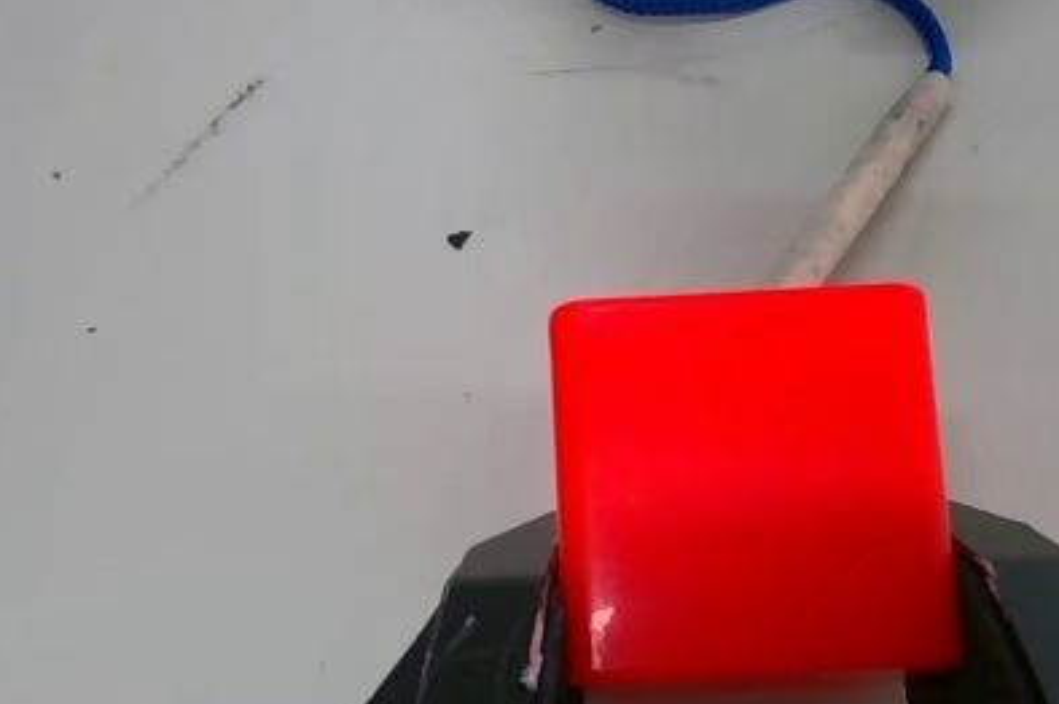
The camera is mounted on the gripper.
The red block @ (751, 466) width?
28 millimeters
